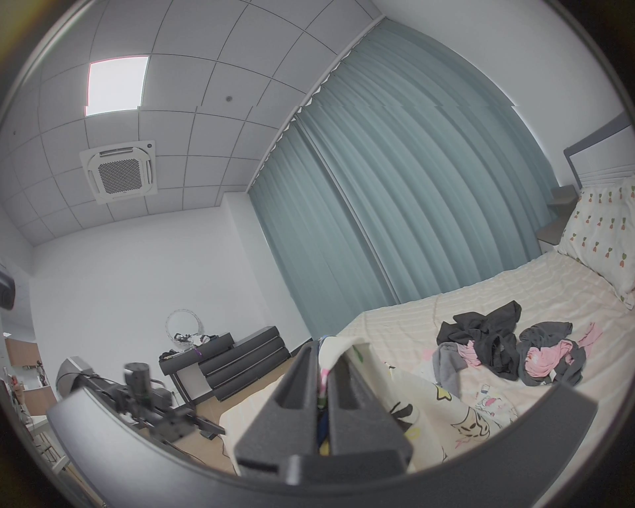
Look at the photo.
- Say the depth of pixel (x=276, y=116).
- About 1.809 m from the camera.
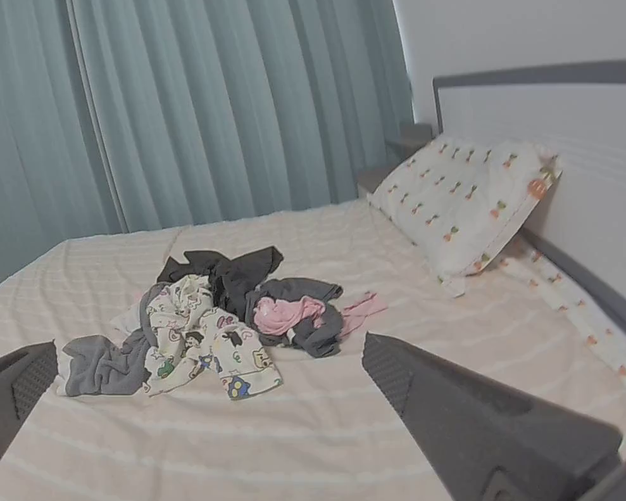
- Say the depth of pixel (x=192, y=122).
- About 1.507 m from the camera.
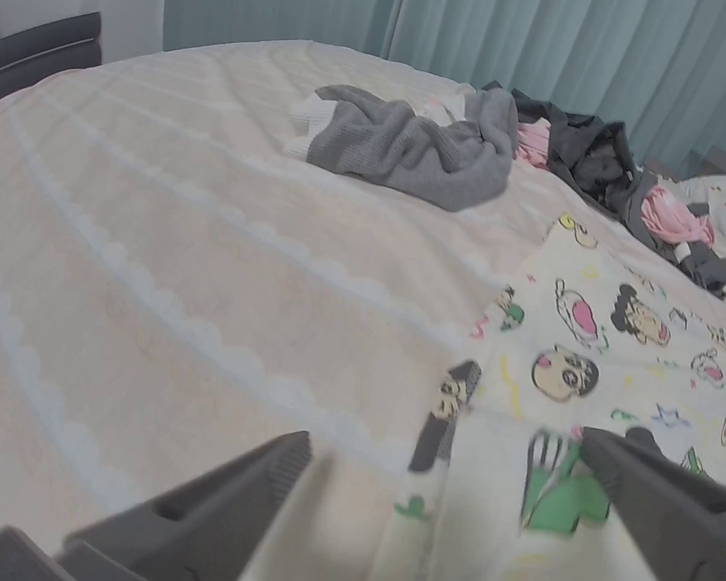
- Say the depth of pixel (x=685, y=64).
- About 0.665 m from the camera.
